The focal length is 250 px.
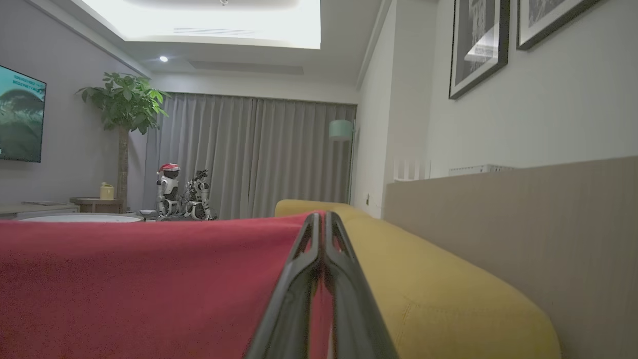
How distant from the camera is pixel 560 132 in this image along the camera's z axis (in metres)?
0.73

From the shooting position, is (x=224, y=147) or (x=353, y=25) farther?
(x=224, y=147)

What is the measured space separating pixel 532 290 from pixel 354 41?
9.161 feet

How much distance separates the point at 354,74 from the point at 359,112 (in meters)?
0.53

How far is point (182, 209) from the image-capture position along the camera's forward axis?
10.698 feet

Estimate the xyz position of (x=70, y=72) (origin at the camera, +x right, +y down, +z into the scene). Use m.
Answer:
(-2.482, -1.075, 2.506)

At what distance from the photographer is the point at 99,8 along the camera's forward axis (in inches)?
103.15

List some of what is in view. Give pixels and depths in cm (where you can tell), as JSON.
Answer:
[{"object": "beige wall ledge", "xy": [530, 211], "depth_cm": 49.7}, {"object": "yellow back cushion", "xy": [428, 273], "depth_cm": 45.3}, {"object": "red cloth", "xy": [136, 288]}]

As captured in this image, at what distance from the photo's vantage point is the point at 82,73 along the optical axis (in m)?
2.65

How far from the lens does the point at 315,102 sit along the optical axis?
3.75 m

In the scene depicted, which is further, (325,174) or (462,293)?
(325,174)

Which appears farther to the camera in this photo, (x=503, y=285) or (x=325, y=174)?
(x=325, y=174)

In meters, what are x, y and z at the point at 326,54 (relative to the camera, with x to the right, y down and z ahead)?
(0.089, -1.434, 3.034)

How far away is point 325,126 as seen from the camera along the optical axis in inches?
146.82

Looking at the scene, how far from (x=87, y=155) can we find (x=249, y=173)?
1.80 meters

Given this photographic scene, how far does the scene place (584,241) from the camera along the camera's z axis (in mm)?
377

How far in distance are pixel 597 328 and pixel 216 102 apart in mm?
4125

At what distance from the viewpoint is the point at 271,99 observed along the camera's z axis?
374.8cm
